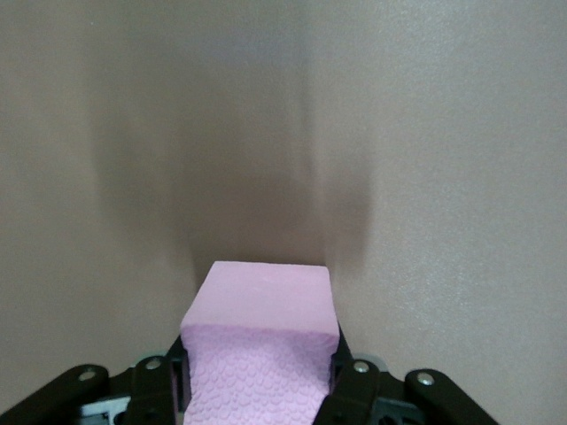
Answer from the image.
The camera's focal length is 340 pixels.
### How far off is the pink block at pixel (261, 319) from the spot at pixel (265, 393)?
2.9 cm

### Is the pink block at pixel (261, 319) more than 20 cm from where the picture was taken? True or false?
False

### Please estimate how far the spot at pixel (129, 289) lies from the spot at pixel (425, 324).
16.8 cm

### Less than 29 cm from the camera: is that where the spot at pixel (129, 289) is? True or false?
True

### Depth reading at the spot at pixel (265, 393)?
13.3 cm

### From this vantage point, how far off is the spot at pixel (425, 324)?
17.9 cm

### Looking at this photo, what's the depth of the spot at pixel (359, 351)?
18.7 cm

